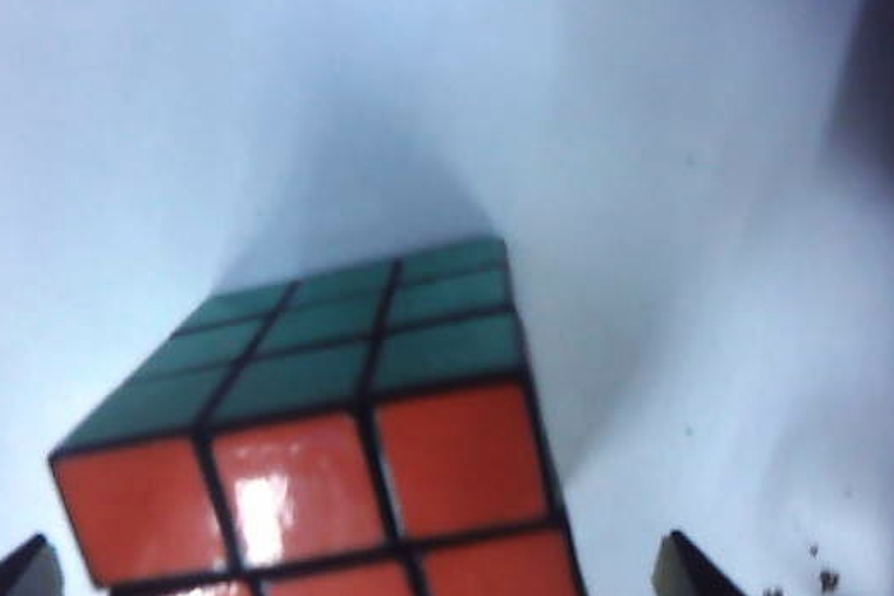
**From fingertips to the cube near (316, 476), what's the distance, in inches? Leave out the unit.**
0.5

